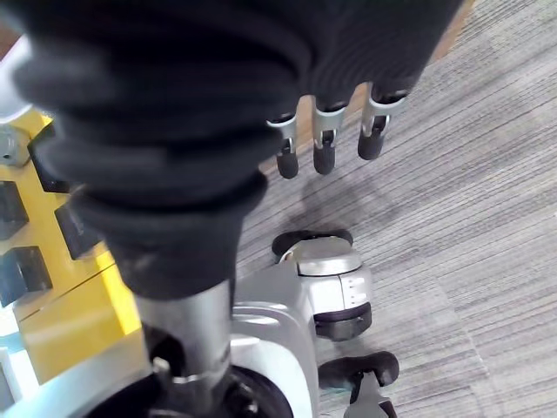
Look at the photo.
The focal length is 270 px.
<question>Let me know the depth of the spot at 110,238. (Unit: m) Use a full sentence.</question>
<answer>In this image, the depth of the spot at 110,238 is roughly 0.068 metres.</answer>
<question>Any idea how far the spot at 110,238 is from the spot at 105,205? (Unit: m) Use a full sentence.</question>
<answer>The distance of the spot at 110,238 from the spot at 105,205 is about 0.008 metres.</answer>
<question>Checking: how far is the spot at 105,205 from my camera right now? (Unit: m) Use a full sentence.</question>
<answer>The spot at 105,205 appears at a camera distance of 0.065 metres.</answer>
<question>Which is farther from the spot the photo was taken from, the spot at 120,379 or the spot at 103,167? Use a full sentence.</question>
<answer>Between the spot at 103,167 and the spot at 120,379, the one that lies farther from the camera is the spot at 120,379.</answer>
<question>I'm trying to figure out if the spot at 61,377 or the spot at 180,377 is closer to the camera. Which? Use a full sentence.</question>
<answer>Comparing the spot at 61,377 and the spot at 180,377, the smaller distance from the camera belongs to the spot at 180,377.</answer>
<question>The spot at 120,379 to the spot at 222,267, how far? (Unit: m) Use a full sentence.</question>
<answer>Going straight from the spot at 120,379 to the spot at 222,267 covers 0.065 metres.</answer>
